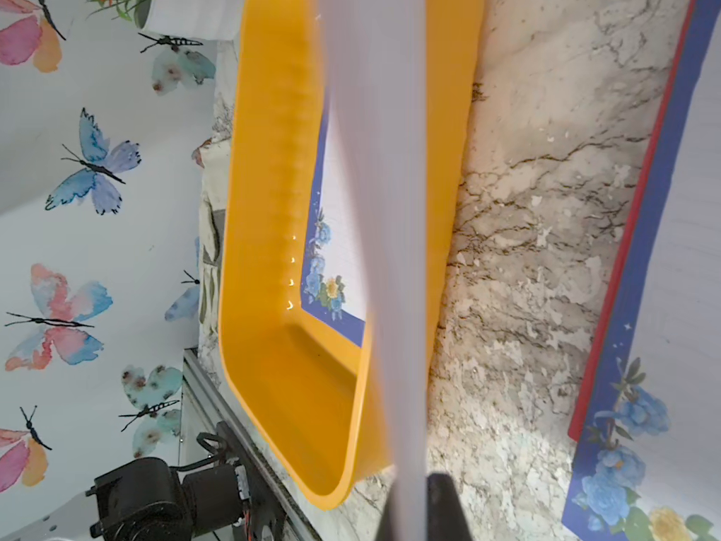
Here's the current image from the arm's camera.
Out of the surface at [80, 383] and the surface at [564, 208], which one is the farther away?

the surface at [80, 383]

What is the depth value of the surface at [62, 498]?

31.5 inches

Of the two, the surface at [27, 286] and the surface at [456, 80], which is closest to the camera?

the surface at [456, 80]

